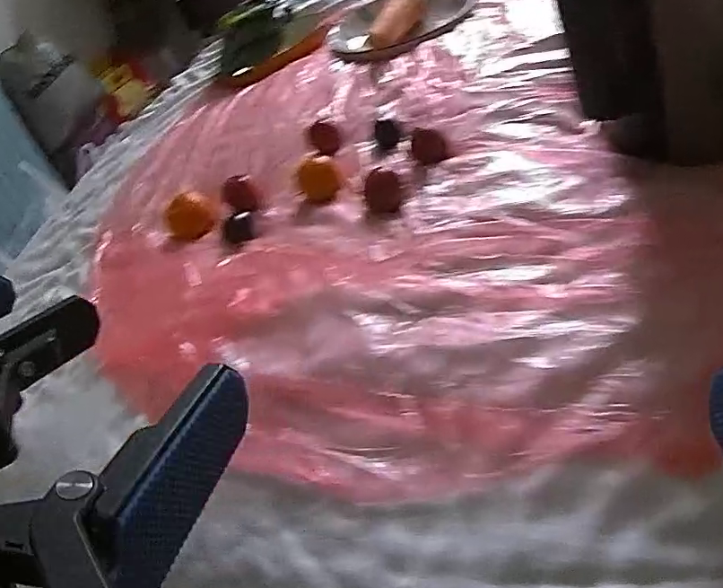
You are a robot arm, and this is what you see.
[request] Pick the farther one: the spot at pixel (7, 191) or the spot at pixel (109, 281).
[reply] The spot at pixel (7, 191).
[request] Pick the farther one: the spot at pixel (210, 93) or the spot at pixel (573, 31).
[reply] The spot at pixel (210, 93).
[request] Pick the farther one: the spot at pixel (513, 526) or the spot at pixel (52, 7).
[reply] The spot at pixel (52, 7).
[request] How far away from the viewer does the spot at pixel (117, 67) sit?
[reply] 188.6cm.
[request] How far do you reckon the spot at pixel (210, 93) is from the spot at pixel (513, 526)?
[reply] 69.0cm.
